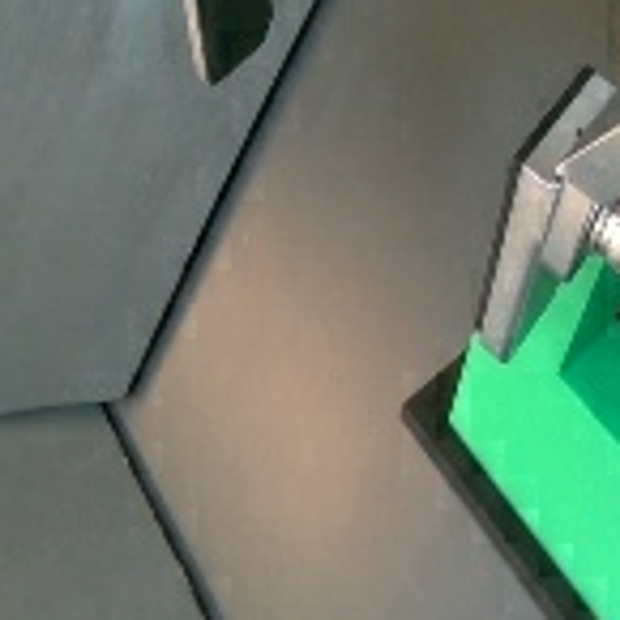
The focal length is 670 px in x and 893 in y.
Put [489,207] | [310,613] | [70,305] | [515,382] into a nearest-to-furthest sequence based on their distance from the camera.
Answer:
[515,382] < [489,207] < [310,613] < [70,305]

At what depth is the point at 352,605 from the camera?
30.5cm

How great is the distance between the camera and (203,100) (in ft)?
1.12

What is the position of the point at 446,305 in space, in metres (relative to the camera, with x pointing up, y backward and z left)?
(0.001, -0.287, -0.059)

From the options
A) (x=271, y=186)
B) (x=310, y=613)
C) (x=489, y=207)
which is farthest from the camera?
(x=271, y=186)

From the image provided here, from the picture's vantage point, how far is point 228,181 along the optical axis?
0.37 metres

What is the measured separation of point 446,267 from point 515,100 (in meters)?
0.06

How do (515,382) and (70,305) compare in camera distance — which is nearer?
(515,382)

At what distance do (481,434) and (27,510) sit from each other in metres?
0.27

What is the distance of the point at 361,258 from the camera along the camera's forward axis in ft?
1.03

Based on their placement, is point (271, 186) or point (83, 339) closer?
point (271, 186)

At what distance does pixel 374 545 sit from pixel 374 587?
1.4cm

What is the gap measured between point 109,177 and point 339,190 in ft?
0.41

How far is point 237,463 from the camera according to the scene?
350mm

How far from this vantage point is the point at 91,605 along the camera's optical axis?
1.152 feet

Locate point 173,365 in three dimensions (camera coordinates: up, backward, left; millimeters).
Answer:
(-24, -382, 78)

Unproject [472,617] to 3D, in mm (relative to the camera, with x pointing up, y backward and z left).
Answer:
(-94, -272, -67)

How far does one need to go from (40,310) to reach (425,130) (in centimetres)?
22.6

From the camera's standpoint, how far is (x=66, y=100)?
34.5 cm

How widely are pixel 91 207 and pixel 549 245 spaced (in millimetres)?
299

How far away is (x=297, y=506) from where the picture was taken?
0.33 metres

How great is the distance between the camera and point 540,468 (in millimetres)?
215

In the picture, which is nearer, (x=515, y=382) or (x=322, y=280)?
(x=515, y=382)
